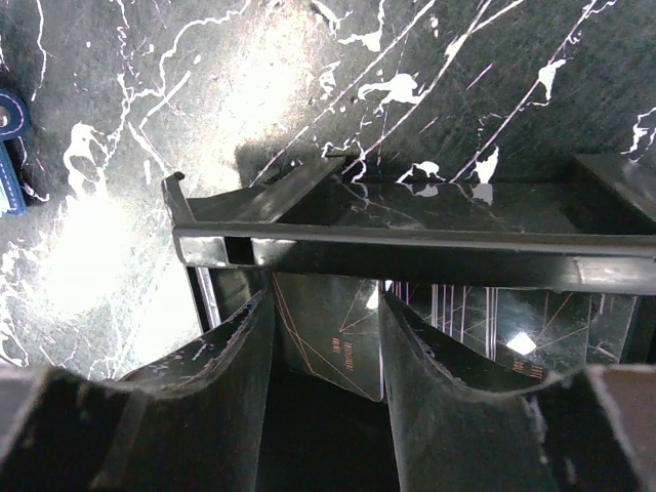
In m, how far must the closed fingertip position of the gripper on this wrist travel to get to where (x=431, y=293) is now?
0.041

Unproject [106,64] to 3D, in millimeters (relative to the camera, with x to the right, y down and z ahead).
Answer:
(-94, -77, 165)

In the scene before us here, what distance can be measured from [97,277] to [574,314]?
0.752 feet

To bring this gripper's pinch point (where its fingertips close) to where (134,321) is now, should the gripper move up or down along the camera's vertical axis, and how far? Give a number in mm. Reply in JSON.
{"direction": "down", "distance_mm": 21}

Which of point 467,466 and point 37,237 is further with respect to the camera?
point 37,237

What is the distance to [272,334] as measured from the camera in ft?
0.456

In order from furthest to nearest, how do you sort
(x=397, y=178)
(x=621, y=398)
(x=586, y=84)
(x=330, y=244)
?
(x=397, y=178), (x=586, y=84), (x=330, y=244), (x=621, y=398)

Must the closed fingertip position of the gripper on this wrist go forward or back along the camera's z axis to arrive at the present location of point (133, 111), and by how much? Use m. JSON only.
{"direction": "forward", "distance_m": 0.022}

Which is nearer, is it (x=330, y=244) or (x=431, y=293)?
(x=330, y=244)

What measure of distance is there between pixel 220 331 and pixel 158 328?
14.1 centimetres

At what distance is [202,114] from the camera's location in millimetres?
163

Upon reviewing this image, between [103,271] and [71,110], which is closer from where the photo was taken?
[71,110]

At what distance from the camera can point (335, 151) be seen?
0.155 metres

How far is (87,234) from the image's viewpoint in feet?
0.684

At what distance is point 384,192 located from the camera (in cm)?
14.2

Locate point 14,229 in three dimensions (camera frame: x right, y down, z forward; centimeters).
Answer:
(-17.7, -1.2, 22.2)

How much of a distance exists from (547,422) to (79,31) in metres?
0.205

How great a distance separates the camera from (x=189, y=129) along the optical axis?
0.167 m

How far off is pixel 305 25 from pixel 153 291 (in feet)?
0.498

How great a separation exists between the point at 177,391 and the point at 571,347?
0.457 ft

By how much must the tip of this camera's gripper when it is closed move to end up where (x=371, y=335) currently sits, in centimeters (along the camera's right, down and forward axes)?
(1.8, 1.6, 1.8)

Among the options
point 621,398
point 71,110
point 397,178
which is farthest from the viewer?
point 71,110

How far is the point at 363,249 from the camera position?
0.081 m

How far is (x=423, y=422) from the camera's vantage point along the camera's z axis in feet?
0.256

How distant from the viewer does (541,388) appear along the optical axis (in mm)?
41

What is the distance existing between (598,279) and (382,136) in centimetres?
9.5

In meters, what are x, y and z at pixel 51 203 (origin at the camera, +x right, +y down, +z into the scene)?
(-0.146, -0.024, 0.206)
